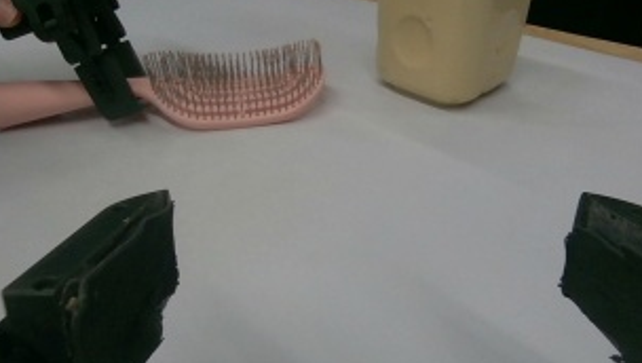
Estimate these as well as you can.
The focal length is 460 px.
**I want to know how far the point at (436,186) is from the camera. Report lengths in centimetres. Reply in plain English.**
From the lens, the point at (436,186) is about 24.3 cm away.

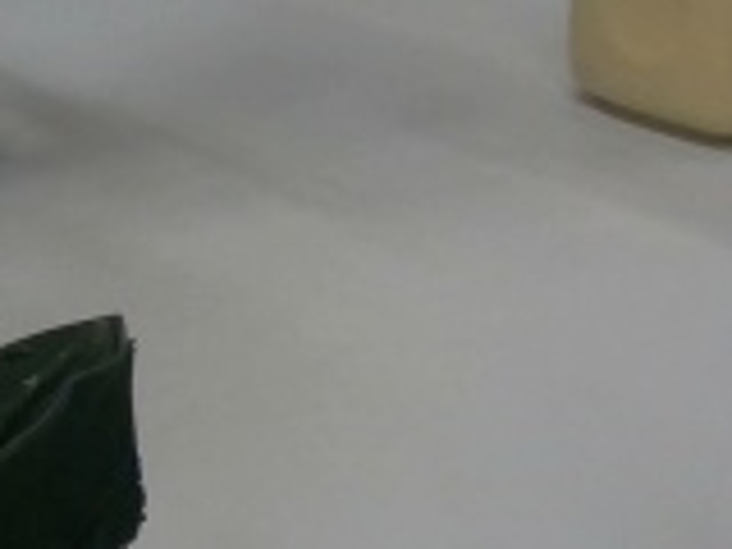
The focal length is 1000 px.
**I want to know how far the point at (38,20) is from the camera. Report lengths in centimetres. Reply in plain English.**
From the lens, the point at (38,20) is about 48.6 cm away.

